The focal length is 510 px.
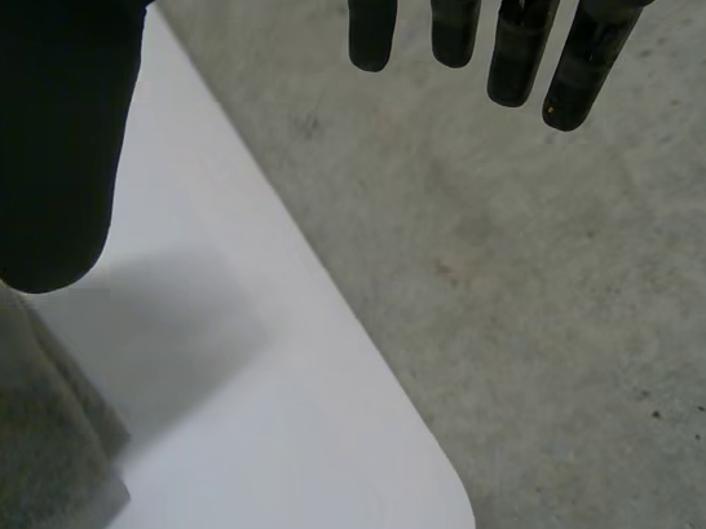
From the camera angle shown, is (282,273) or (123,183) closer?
(123,183)

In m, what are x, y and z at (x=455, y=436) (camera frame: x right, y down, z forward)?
(0.111, 0.186, 0.560)

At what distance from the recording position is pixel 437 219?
1.705ft

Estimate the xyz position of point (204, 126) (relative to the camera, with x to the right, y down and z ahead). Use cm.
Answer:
(-14.4, -13.5, 49.1)

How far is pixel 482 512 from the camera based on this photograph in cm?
56.8

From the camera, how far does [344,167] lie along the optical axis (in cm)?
53.3

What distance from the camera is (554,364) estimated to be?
520 mm

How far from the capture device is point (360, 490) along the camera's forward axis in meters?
0.370

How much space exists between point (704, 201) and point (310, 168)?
37.7 cm

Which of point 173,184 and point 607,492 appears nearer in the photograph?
point 173,184

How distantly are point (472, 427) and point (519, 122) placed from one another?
32.1 centimetres

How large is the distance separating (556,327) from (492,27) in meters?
0.299

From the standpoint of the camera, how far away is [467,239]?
516 millimetres

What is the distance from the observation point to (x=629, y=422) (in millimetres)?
513

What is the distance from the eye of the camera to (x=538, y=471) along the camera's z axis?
0.545m

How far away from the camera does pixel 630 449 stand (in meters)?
0.517

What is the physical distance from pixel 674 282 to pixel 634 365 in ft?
0.293

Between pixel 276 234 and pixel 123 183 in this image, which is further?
pixel 276 234

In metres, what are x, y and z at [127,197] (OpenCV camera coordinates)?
(-0.150, -0.045, 0.335)

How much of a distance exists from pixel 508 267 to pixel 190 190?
0.311 m

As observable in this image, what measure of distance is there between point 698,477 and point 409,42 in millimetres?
516
